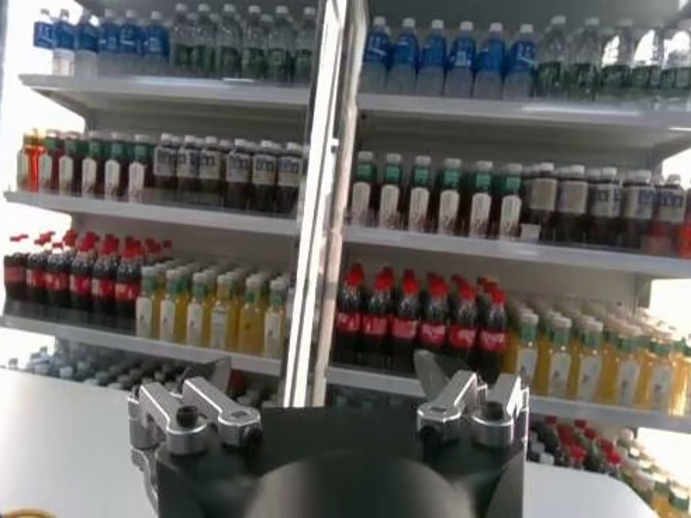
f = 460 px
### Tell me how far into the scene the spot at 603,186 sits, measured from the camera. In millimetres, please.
1132

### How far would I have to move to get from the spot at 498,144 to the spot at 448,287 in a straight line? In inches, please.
19.3

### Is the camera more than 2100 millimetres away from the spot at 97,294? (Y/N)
N

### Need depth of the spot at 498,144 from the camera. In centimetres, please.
142.8

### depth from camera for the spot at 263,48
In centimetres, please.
124.0

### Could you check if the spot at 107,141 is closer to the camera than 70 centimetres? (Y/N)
N

